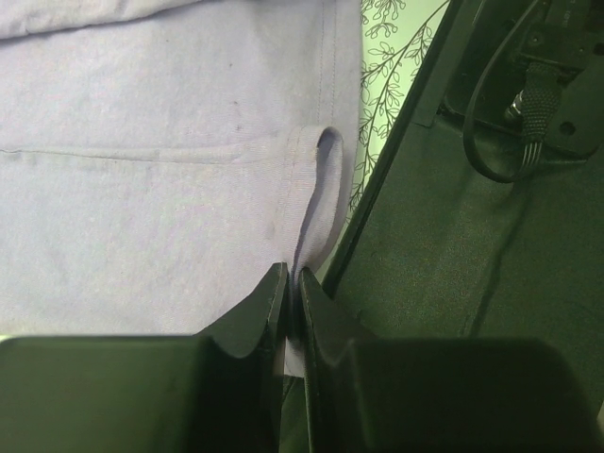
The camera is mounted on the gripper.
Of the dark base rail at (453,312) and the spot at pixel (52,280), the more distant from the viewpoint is the spot at pixel (52,280).
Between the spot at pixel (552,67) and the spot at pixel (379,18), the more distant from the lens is the spot at pixel (379,18).
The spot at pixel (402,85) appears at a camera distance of 7.2 inches.
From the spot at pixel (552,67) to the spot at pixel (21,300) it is 11.5 inches.
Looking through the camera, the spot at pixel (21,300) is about 7.9 inches away.
